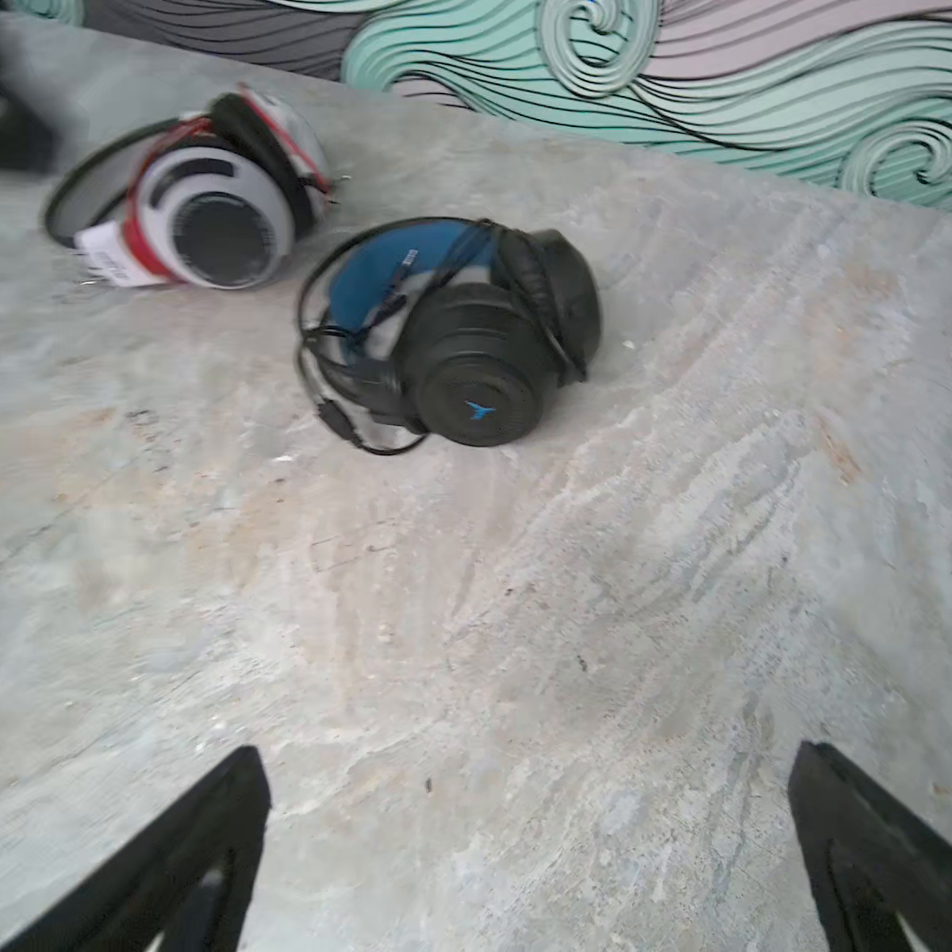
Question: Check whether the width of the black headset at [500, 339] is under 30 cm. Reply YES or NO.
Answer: YES

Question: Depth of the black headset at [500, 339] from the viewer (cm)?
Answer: I'd say 31 cm.

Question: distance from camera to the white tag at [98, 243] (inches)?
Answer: The white tag at [98, 243] sits about 15 in away.

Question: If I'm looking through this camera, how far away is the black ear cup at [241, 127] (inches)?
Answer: 15 in.

